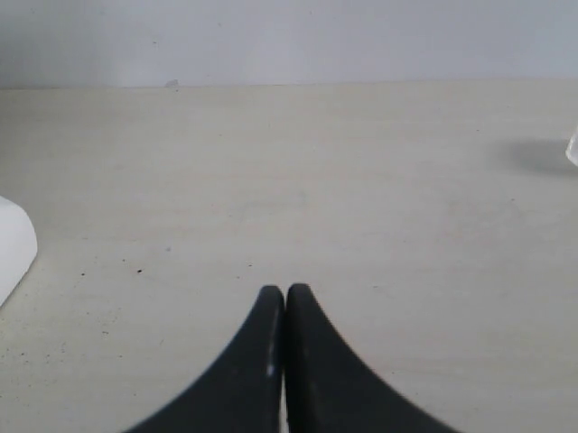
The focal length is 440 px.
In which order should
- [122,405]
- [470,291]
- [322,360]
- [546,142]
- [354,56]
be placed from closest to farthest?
1. [322,360]
2. [122,405]
3. [470,291]
4. [546,142]
5. [354,56]

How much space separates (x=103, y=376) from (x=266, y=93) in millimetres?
465

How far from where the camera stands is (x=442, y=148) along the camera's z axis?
0.508 metres

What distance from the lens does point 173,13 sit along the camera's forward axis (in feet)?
2.044

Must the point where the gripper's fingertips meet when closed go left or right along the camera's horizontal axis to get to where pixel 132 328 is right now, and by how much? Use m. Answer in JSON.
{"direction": "left", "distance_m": 0.111}

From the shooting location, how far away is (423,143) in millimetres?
518

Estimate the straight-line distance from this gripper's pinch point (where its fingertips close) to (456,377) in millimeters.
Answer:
208

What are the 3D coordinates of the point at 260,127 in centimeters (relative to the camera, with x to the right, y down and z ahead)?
(-3.5, -9.0, 57.2)

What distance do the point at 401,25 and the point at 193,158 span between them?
33.6 cm

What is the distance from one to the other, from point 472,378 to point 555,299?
0.099 meters

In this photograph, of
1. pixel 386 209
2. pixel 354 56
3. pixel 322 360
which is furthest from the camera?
pixel 354 56

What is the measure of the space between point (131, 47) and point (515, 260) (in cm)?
57.6

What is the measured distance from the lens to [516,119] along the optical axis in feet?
1.818

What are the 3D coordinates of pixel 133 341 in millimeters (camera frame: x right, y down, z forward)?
(-108, 101, 315)

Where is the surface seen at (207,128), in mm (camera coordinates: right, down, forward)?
(-104, -90, 578)

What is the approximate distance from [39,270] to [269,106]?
14.11 inches

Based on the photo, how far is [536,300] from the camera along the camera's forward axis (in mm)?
326

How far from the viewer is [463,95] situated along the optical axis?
620mm

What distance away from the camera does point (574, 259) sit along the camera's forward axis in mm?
358

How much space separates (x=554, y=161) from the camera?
0.474 meters

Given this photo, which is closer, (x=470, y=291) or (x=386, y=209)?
(x=470, y=291)

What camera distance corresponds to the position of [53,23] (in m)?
0.645

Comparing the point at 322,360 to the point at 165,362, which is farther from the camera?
the point at 165,362

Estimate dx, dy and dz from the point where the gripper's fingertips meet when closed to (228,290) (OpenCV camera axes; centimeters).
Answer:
(-4.5, 4.0, 22.8)

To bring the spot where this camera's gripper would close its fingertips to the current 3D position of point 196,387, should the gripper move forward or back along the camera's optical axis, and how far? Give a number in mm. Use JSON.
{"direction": "back", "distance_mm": 49}

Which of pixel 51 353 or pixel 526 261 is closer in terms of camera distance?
pixel 51 353

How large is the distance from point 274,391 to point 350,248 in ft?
1.031
